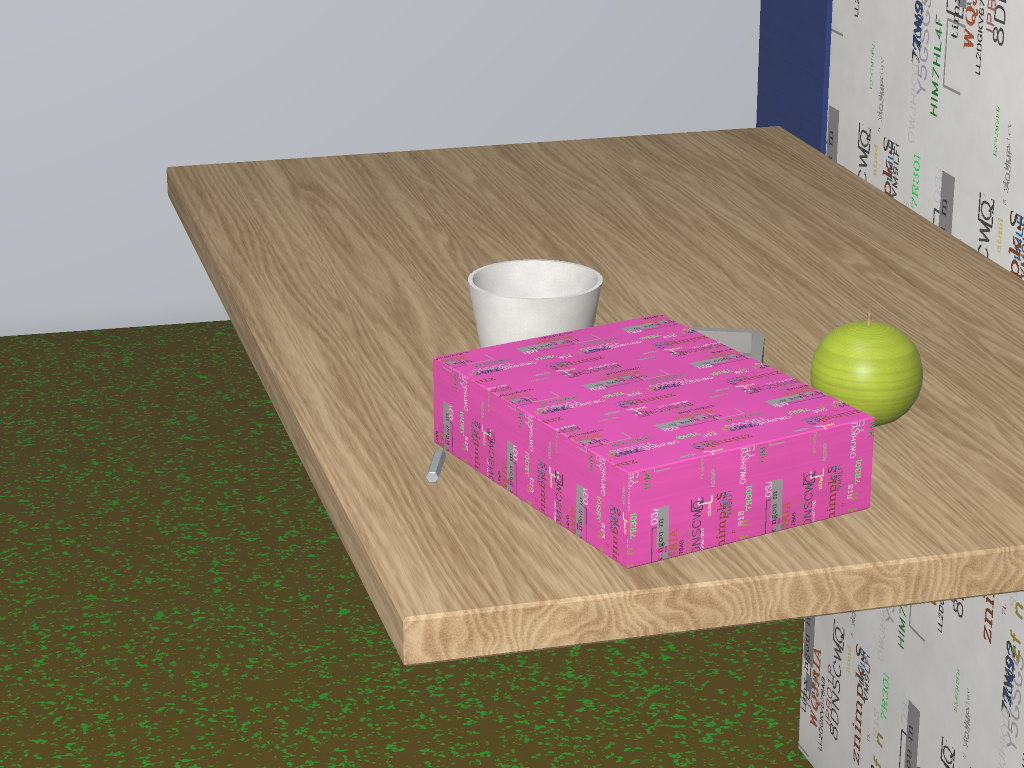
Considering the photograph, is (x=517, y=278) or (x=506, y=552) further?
(x=517, y=278)

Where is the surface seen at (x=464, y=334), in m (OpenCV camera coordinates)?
(-0.035, -0.036, 1.740)

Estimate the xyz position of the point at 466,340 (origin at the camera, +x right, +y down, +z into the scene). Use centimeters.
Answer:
(-3.3, -3.2, 172.7)

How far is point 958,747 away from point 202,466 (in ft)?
4.898

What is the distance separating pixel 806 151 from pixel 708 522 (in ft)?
3.112

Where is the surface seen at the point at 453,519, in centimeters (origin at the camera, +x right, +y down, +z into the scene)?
(-3.5, 8.1, 141.5)

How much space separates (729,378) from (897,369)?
124 millimetres

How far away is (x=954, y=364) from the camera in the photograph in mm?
1677

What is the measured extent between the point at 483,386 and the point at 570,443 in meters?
0.103

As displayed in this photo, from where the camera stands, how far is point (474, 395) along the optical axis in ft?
4.829

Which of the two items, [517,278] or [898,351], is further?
[517,278]

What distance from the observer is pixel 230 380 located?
374.3 cm

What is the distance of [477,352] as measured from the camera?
152.0cm

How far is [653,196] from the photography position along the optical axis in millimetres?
2100

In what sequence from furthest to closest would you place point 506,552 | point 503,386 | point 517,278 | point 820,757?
1. point 820,757
2. point 517,278
3. point 503,386
4. point 506,552

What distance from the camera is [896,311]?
1791 mm

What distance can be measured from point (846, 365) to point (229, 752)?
4.172ft

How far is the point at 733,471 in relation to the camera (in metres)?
1.366

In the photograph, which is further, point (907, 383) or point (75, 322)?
point (75, 322)

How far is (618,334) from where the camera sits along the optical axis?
5.098 feet

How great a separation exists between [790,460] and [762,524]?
0.041m

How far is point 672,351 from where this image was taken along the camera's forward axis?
152.2 cm

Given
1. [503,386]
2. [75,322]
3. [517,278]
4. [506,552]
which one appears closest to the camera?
[506,552]
